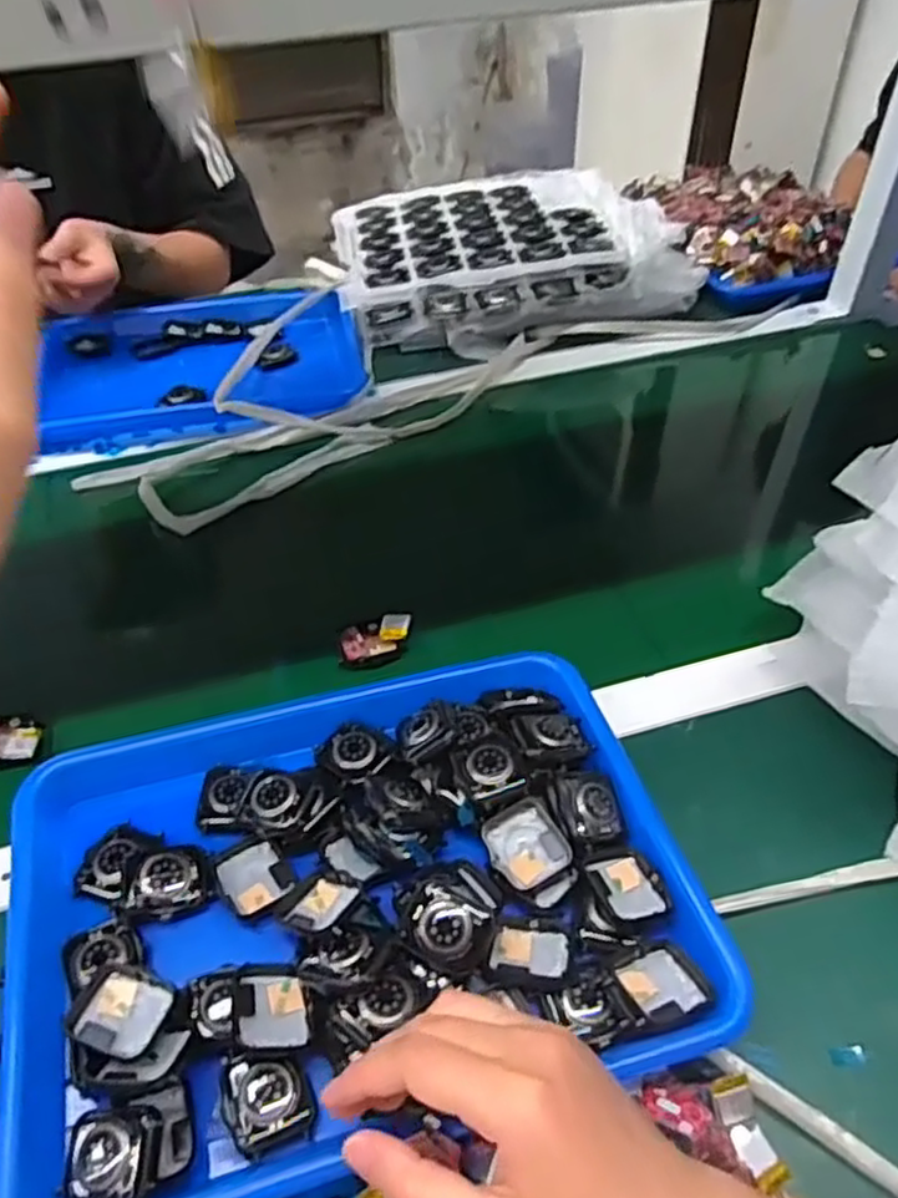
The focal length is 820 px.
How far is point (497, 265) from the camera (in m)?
0.838
